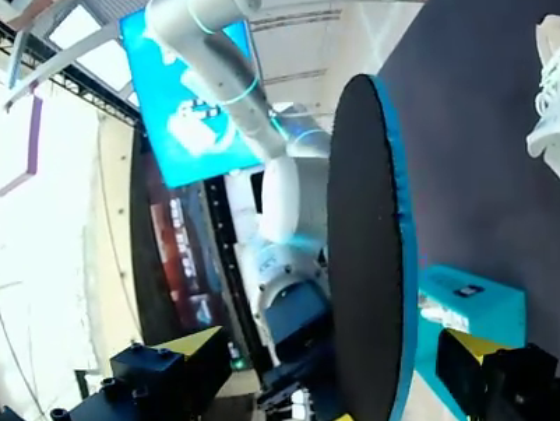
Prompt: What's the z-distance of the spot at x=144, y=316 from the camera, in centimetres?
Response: Around 589.9 centimetres.

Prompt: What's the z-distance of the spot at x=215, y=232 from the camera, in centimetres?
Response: Around 724.1 centimetres.

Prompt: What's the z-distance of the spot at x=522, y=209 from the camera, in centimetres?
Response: Around 37.5 centimetres.

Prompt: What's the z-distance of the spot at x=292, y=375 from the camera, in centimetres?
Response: Around 20.1 centimetres.

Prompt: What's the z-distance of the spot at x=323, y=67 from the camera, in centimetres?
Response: Around 481.1 centimetres.

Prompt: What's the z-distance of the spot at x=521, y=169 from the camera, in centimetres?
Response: Around 36.1 centimetres.

